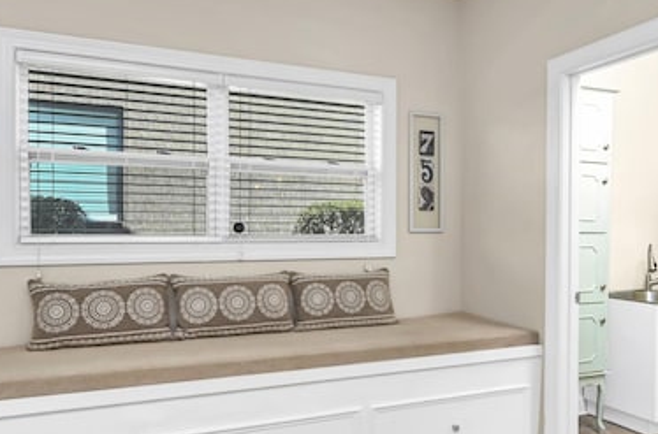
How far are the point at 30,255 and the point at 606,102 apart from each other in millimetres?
3354

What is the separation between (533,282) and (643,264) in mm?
1693

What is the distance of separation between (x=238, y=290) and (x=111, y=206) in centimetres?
75

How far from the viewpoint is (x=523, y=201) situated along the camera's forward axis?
3.14 meters

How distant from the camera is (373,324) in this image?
3.25m

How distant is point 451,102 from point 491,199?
72 cm

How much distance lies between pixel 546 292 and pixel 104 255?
221 cm

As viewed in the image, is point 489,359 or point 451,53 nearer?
point 489,359

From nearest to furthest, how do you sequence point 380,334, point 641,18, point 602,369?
point 641,18
point 380,334
point 602,369

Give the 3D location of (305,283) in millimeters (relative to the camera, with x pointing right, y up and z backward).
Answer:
(-123, -368, -3209)

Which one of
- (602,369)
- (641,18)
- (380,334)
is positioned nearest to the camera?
(641,18)

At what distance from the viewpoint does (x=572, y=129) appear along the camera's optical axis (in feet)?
9.49

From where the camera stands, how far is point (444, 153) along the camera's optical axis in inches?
145

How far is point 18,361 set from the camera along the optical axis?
7.96 feet

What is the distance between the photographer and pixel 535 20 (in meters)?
3.10

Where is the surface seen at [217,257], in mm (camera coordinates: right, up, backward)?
(-583, -220, -3162)

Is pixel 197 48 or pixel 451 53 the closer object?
pixel 197 48

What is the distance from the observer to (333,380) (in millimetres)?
2553

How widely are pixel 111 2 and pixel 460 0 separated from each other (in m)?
2.04

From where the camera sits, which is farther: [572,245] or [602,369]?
[602,369]

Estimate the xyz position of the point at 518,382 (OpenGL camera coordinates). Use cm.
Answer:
(98, -86, -295)

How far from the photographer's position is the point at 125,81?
3.07 m

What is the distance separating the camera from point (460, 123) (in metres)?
3.73
